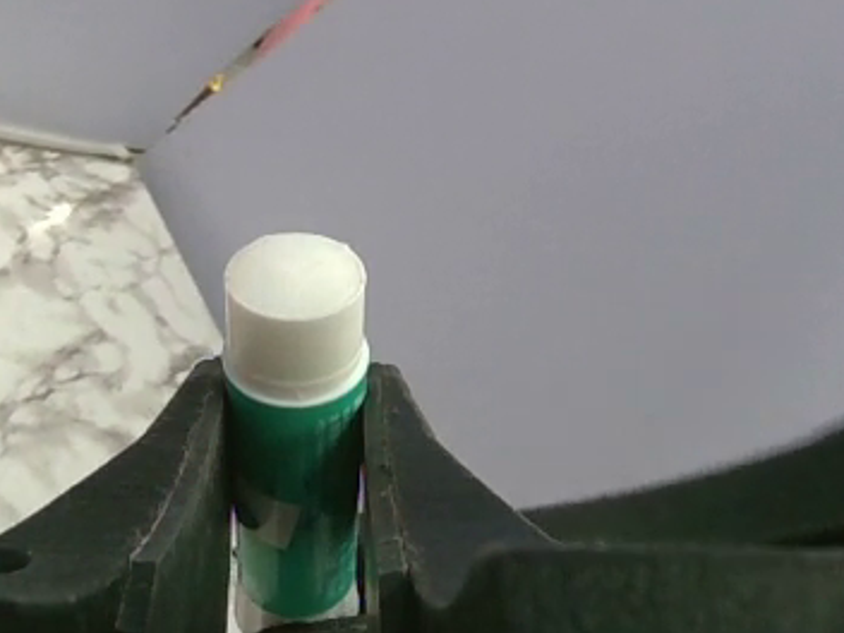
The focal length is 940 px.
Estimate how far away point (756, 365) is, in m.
0.753
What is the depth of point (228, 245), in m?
0.969
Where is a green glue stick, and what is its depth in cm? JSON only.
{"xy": [298, 351], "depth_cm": 11.4}
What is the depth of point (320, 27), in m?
0.934
